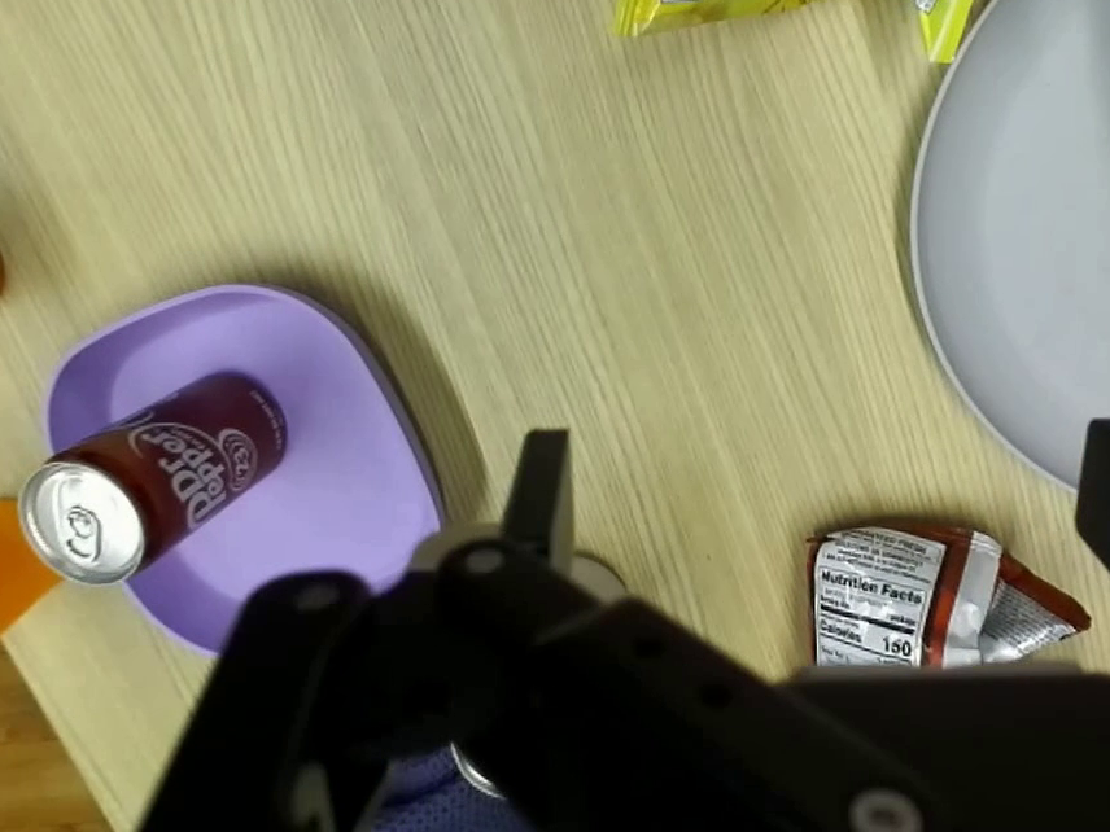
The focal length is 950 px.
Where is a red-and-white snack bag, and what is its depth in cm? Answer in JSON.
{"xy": [931, 600], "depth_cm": 38.4}
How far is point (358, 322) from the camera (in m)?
0.44
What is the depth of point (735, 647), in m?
0.46
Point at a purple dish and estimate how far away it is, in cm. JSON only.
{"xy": [337, 512], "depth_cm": 47.0}
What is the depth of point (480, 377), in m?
0.44
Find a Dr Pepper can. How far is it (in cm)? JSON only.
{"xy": [136, 486], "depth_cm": 36.8}
